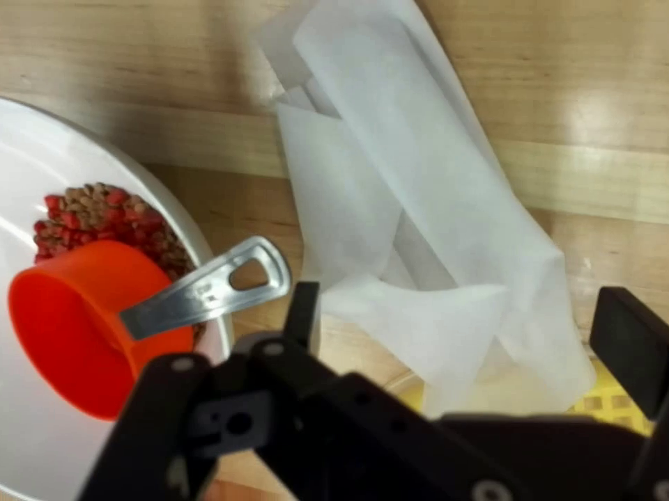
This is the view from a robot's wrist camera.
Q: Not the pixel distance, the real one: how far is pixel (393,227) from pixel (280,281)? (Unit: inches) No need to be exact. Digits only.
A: 3
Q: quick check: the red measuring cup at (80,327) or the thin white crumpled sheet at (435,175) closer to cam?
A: thin white crumpled sheet
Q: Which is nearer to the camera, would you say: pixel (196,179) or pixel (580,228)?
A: pixel (580,228)
